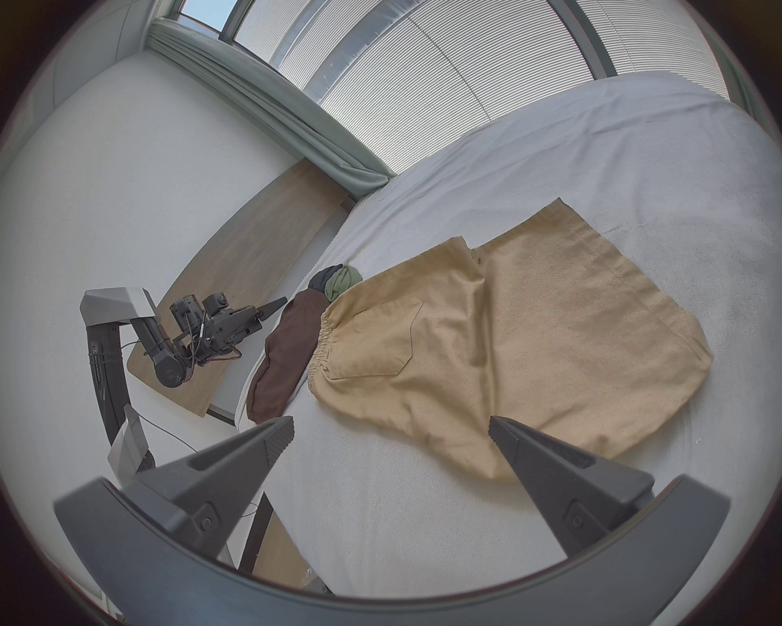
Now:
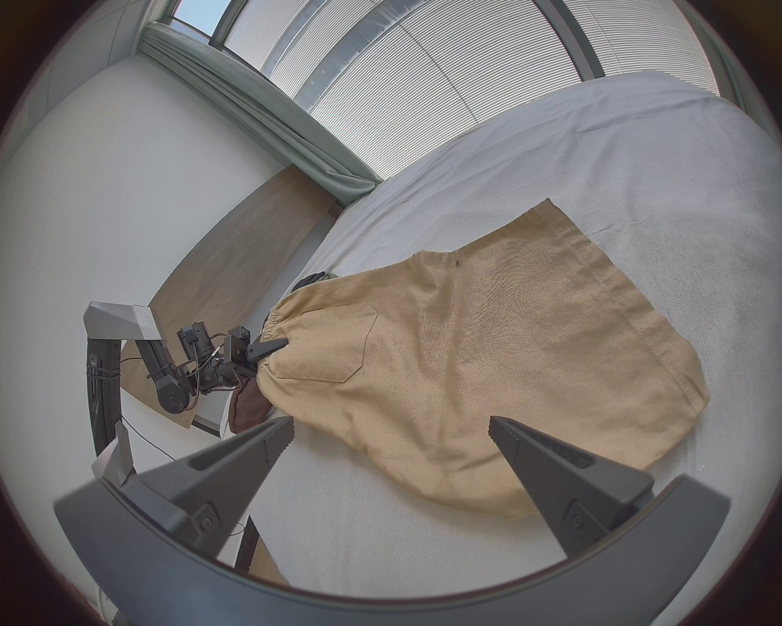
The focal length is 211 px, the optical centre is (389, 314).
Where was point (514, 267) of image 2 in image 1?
[531, 262]
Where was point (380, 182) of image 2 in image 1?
[393, 176]
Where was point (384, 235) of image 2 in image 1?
[402, 229]
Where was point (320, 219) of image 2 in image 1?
[333, 212]
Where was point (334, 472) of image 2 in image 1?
[361, 452]
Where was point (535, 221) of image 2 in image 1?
[549, 218]
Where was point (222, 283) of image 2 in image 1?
[238, 274]
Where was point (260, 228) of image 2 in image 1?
[274, 221]
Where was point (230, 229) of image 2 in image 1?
[245, 222]
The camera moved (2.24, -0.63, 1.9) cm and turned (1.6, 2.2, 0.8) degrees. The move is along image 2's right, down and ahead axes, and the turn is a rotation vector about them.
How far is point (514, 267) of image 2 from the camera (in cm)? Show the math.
Same point in image 1: (531, 262)
Lens distortion: too large to triangulate
Depth ≈ 19.5 cm
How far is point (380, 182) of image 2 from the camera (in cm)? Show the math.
Same point in image 1: (393, 176)
Lens distortion: too large to triangulate
Depth ≈ 114.7 cm
